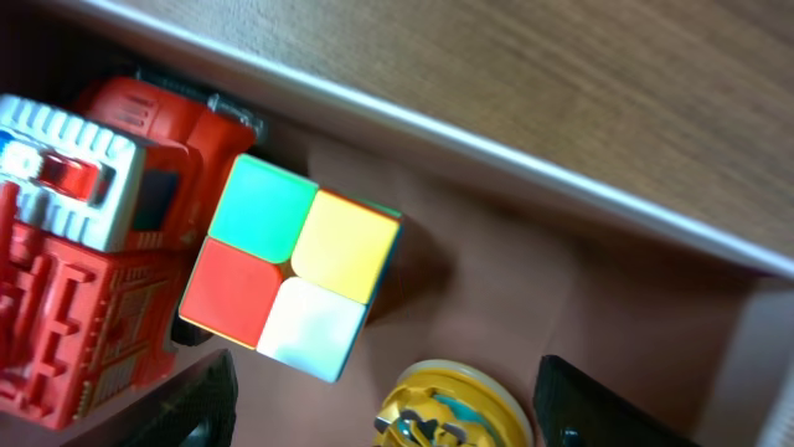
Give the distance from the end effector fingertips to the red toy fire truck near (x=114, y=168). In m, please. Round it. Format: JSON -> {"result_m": 0.08}
